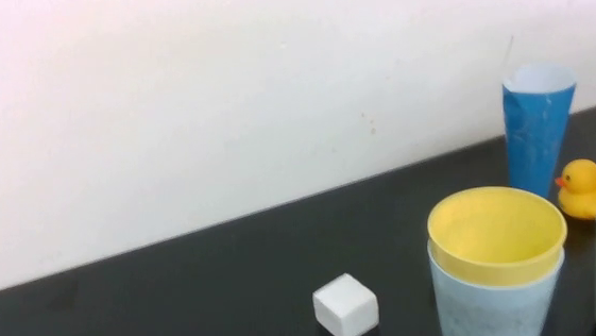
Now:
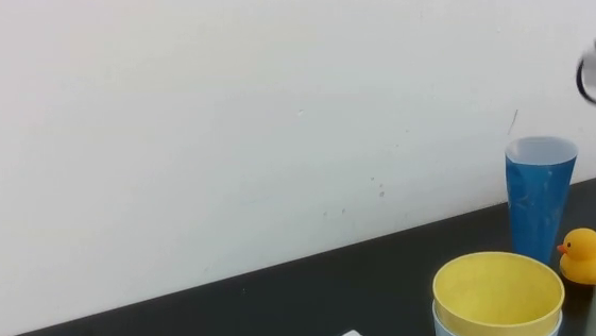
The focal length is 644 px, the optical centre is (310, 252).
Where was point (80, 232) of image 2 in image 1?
[58, 182]
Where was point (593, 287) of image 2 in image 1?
[593, 222]
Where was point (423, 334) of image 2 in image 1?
[418, 275]
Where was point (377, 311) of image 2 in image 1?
[371, 253]
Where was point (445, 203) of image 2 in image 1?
[440, 138]
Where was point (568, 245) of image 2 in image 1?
[567, 177]
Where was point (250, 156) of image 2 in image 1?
[232, 95]
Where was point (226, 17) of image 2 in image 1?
out of view
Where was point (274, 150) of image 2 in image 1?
[258, 88]
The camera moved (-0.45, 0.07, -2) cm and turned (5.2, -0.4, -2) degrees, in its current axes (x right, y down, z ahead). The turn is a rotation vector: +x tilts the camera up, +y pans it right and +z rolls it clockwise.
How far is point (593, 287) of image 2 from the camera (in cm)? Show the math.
Match in image 1: (593, 222)
Lens distortion: small
Without the rotation = (593, 222) rotated by (-5.2, 0.4, 2) degrees = (598, 290)
Disparity in x = 598 − 593 = 5 px, too small to triangulate
Depth ≈ 57.3 cm
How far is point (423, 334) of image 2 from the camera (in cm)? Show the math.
Match in image 1: (418, 275)
Lens distortion: small
Without the rotation = (418, 275) rotated by (-5.2, 0.4, 2) degrees = (422, 338)
Disparity in y = 338 − 334 = 4 px, too small to triangulate
Depth ≈ 54.9 cm
